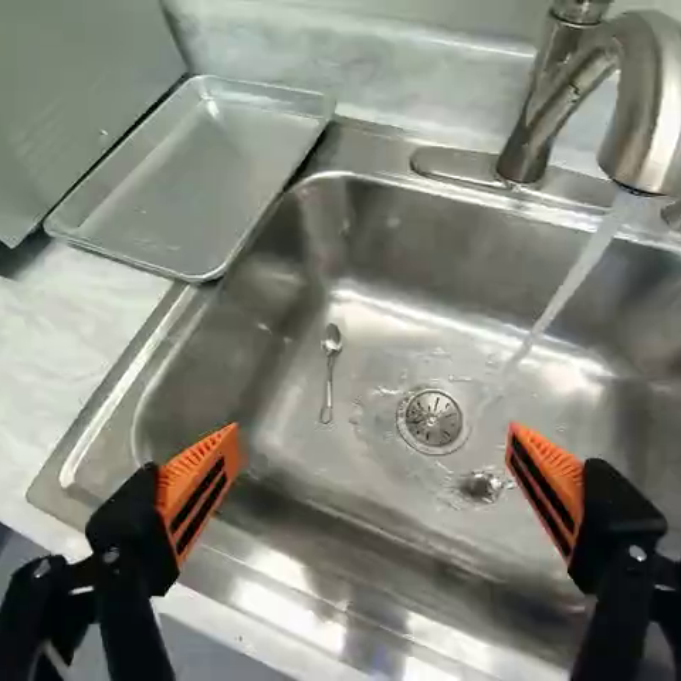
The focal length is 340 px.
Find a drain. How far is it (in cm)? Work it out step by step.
Position in the image: (429, 419)
Edge pixels: (397, 422), (463, 422)
Size in the image = 463 - 397 = 66 px
Actual size ~ 9.6 cm
Depth = focal length * actual size / size in the image = 340 * 9.6 / 66 = 49.5 cm
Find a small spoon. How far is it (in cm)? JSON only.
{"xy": [331, 344], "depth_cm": 54.5}
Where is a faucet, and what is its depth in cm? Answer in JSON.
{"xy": [656, 149], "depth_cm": 16.4}
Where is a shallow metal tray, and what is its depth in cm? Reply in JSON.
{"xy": [173, 202], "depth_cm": 41.0}
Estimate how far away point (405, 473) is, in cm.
47.8
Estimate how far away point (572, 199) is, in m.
0.391
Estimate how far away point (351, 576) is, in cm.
24.8
